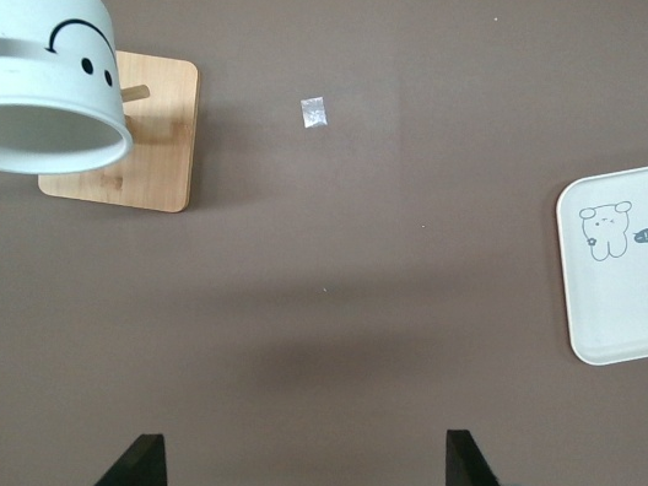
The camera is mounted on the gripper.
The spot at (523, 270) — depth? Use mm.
535
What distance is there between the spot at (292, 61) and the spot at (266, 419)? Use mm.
406
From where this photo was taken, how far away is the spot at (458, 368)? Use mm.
548
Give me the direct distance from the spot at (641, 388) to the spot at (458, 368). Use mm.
224
